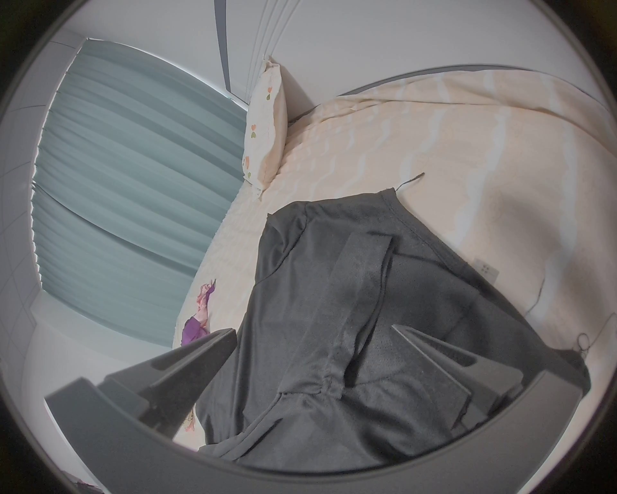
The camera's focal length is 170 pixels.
Query: Compare the depth of the spot at pixel <178, 202> and the spot at pixel <304, 95>; which is closer to the camera? Use a full sentence.
Result: The nearer to the camera, of the spot at pixel <178, 202> and the spot at pixel <304, 95>, is the spot at pixel <304, 95>.
Query: distance the spot at pixel <304, 95> and the spot at pixel <330, 185>
Give it in mm. Use a full sentence.
Result: The vector from the spot at pixel <304, 95> to the spot at pixel <330, 185> has a length of 432 mm.
Query: Depth estimate for the spot at pixel <255, 395>, please. Give it in mm. Use a full sentence.
Result: The distance between the lens and the spot at pixel <255, 395> is 176 mm.
Query: Give me the range from the camera to the spot at pixel <287, 231>. Give it in mm. Use a full sentence.
Result: Looking through the camera, the spot at pixel <287, 231> is about 259 mm away.
Query: What is the Euclidean distance between the spot at pixel <178, 202> and the spot at pixel <232, 286> in mm? Use a full sentence.
Result: Between the spot at pixel <178, 202> and the spot at pixel <232, 286>, the distance is 1312 mm.
Query: I'd like to know the distance between the spot at pixel <287, 231> and the spot at pixel <349, 100>. Give it in mm. Use a full sentence.
Result: The real-world distance between the spot at pixel <287, 231> and the spot at pixel <349, 100> is approximately 343 mm.
Query: I'm trying to tell which is farther from the camera, the spot at pixel <330, 185> or the spot at pixel <232, 286>. Use a full sentence.
Result: When the spot at pixel <330, 185> and the spot at pixel <232, 286> are compared by camera distance, the farther is the spot at pixel <232, 286>.
